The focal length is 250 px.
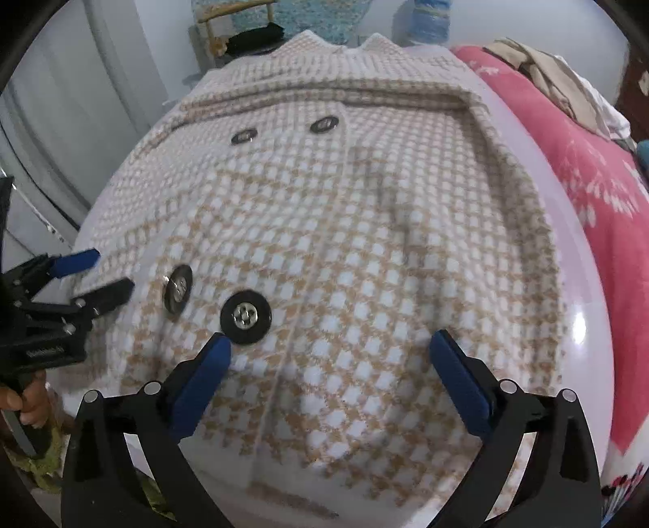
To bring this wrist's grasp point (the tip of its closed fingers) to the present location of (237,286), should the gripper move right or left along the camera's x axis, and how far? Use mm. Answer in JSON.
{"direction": "left", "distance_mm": 50}

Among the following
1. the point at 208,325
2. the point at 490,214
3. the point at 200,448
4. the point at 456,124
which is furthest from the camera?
the point at 456,124

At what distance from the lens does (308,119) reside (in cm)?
21.3

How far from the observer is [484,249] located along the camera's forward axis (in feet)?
0.448

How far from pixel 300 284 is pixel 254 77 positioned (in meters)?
0.314

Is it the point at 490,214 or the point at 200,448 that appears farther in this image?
the point at 490,214

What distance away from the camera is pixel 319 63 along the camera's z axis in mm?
261

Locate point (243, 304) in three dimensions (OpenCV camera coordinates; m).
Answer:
(-0.044, 0.018, 0.118)

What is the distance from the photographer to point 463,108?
21.9cm

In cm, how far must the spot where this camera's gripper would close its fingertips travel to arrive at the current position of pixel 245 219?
8.8

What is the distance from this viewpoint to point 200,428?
3.45 inches

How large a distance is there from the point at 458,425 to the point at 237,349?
109mm

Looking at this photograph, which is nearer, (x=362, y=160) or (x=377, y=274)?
(x=377, y=274)

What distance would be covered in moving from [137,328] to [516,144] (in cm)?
33.6

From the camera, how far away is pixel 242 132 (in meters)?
0.213

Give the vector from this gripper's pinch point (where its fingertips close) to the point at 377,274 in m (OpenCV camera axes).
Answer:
(0.023, -0.033, 0.003)

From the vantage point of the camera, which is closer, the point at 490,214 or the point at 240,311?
the point at 240,311

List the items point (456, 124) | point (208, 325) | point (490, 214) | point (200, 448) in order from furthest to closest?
1. point (456, 124)
2. point (490, 214)
3. point (208, 325)
4. point (200, 448)

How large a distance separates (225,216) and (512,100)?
17.15 inches

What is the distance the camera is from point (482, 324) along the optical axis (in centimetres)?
10.7

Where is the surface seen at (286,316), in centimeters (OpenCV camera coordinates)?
(-2.2, 2.3, 11.6)

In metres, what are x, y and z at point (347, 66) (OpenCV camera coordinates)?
(0.020, -0.261, 0.248)

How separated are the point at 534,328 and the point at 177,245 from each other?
210 mm

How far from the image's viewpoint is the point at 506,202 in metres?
0.153

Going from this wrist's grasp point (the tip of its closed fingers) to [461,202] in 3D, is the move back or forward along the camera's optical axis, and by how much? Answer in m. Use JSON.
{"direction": "forward", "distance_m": 0.027}

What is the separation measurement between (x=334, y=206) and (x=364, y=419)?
0.398 feet

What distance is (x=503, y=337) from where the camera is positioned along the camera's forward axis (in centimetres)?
10.8
